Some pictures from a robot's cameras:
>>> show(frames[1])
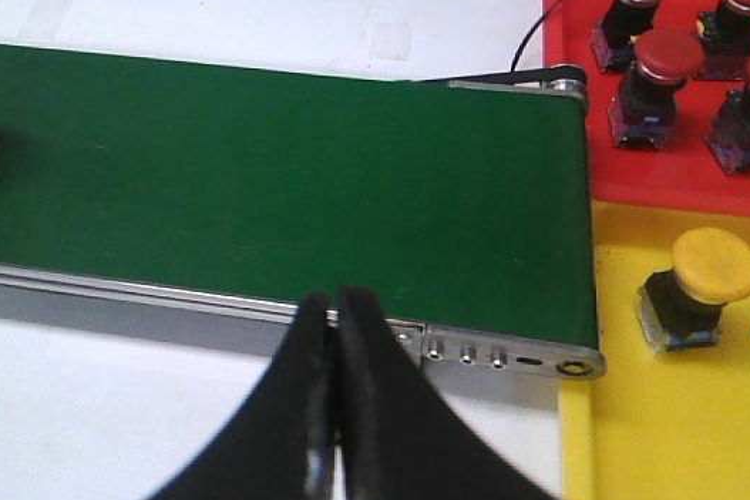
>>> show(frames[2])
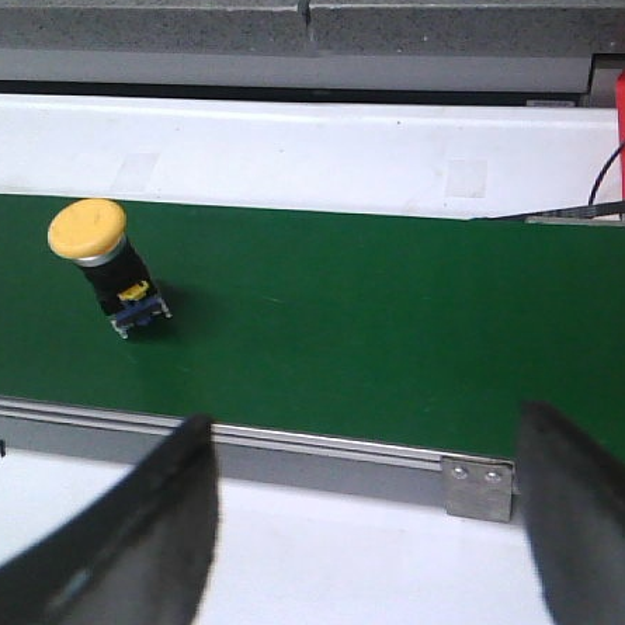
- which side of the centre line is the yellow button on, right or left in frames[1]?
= right
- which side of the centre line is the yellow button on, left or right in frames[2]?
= left
